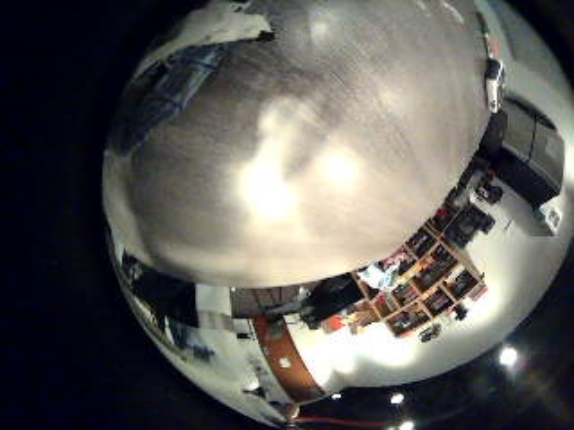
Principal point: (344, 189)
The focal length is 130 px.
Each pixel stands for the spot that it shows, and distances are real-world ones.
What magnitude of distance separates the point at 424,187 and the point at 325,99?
0.903 ft

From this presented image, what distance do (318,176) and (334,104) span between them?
0.233 ft

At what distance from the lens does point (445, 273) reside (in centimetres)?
135.3

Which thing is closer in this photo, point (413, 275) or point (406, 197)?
point (406, 197)

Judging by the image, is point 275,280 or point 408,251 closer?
point 275,280

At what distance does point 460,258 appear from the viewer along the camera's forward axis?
3.786 feet

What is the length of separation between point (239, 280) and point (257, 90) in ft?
0.92

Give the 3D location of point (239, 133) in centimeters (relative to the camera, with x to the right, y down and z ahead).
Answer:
(-8.0, -4.3, 8.2)

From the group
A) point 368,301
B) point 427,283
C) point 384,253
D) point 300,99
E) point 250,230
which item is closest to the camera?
point 300,99

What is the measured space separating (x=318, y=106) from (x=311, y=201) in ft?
0.33

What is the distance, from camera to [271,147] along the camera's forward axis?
0.330 ft

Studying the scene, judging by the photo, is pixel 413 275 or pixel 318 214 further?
pixel 413 275

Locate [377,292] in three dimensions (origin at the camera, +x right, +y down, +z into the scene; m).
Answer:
(0.532, 1.658, 1.783)

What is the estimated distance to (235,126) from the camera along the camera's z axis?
77mm

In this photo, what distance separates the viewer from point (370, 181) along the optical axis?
0.592 feet

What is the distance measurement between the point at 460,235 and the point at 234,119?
2.21m

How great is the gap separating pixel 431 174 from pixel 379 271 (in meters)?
1.19

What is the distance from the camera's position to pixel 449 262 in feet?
4.50

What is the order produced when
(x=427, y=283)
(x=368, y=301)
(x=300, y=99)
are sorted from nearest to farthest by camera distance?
1. (x=300, y=99)
2. (x=427, y=283)
3. (x=368, y=301)

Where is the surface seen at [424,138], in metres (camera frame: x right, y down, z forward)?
(0.127, -0.080, 0.186)

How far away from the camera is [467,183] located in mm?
1427

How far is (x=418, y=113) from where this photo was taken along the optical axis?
15.3 centimetres

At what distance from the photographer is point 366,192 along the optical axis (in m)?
0.19
